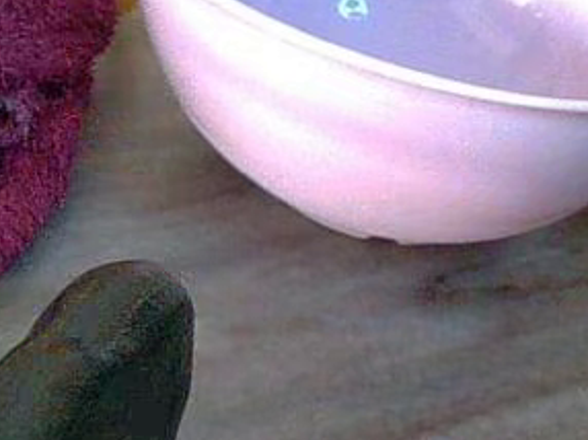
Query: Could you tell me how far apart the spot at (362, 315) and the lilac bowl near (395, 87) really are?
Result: 6.0 centimeters
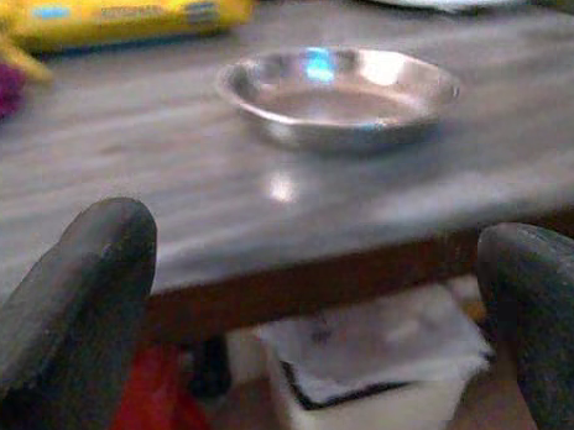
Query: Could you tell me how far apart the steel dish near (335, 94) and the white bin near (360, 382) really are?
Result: 48.3 centimeters
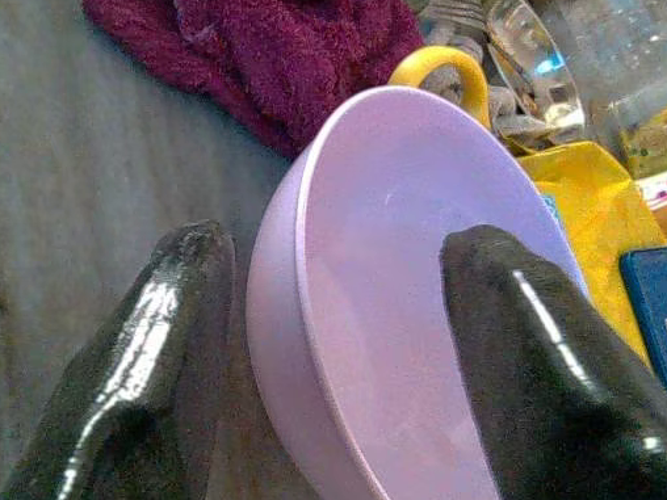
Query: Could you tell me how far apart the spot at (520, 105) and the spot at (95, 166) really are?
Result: 24.8 centimeters
